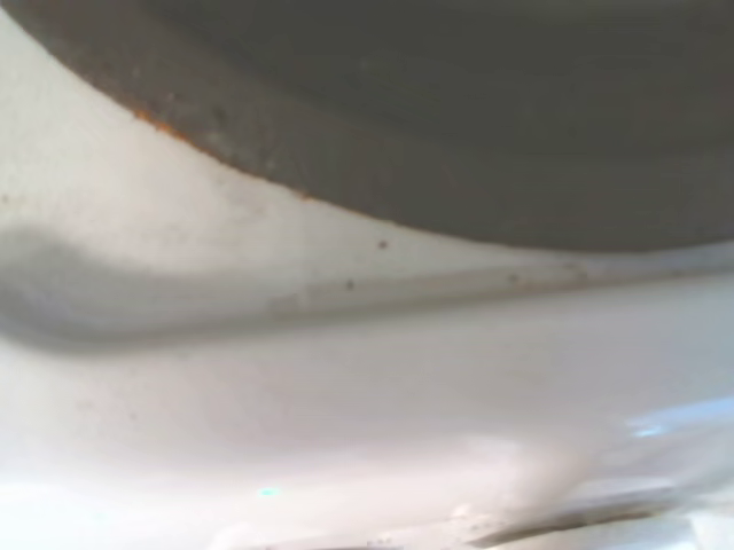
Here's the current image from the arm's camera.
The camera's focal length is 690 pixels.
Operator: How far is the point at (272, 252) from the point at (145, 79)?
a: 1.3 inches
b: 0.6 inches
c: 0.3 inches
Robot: a
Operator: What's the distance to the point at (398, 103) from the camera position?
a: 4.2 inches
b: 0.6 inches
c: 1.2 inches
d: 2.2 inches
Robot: a
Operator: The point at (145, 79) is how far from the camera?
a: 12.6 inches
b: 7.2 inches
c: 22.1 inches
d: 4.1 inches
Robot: d
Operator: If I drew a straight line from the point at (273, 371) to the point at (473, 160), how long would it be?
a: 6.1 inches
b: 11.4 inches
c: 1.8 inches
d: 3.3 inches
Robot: c
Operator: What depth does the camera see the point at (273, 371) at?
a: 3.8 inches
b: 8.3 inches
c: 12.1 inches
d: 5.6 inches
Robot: a
